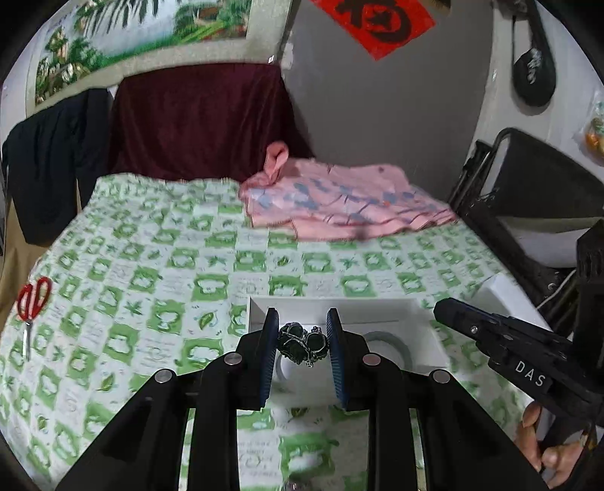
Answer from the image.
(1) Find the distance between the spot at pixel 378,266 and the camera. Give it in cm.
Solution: 34.4 centimeters
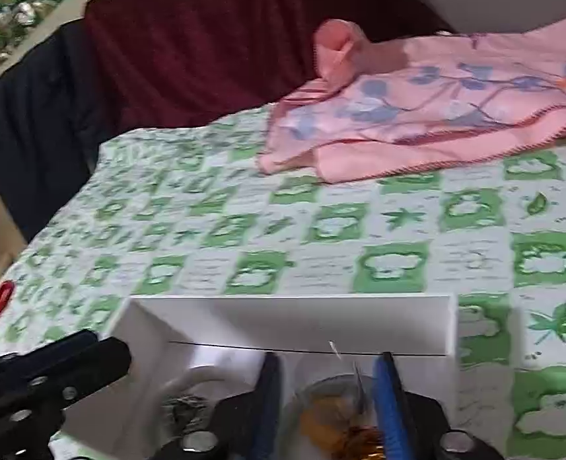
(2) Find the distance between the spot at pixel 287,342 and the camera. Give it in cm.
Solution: 20.7 centimeters
